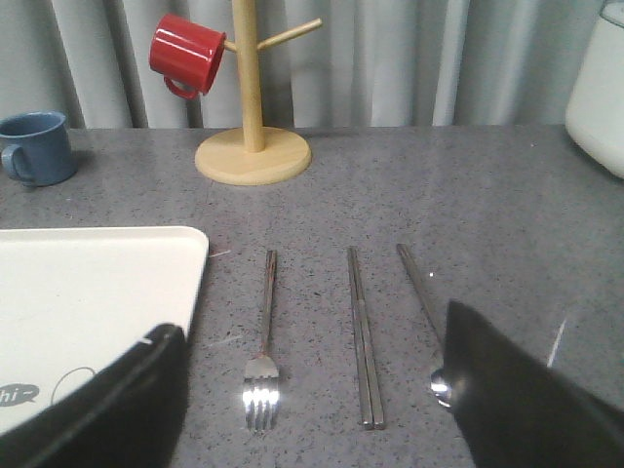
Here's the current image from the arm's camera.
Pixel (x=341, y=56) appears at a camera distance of 0.666 metres.
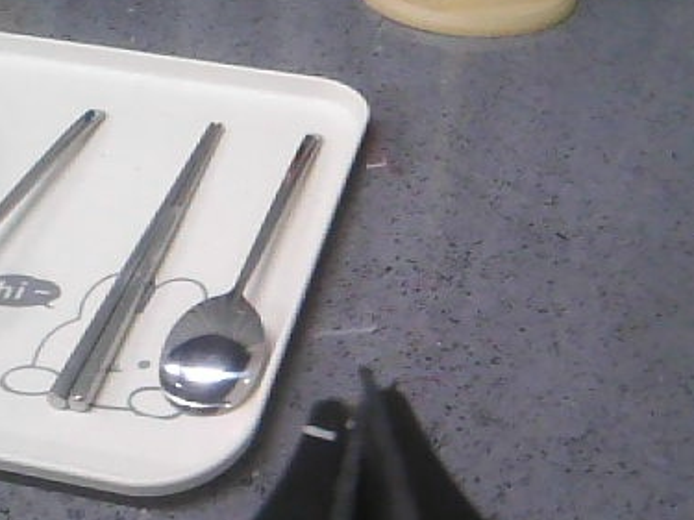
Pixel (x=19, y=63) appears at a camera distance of 0.503 metres.
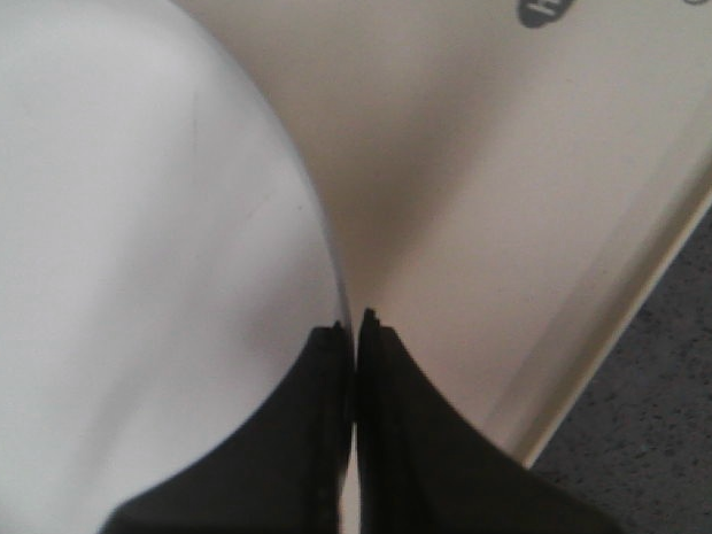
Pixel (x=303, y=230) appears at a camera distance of 0.157 metres.
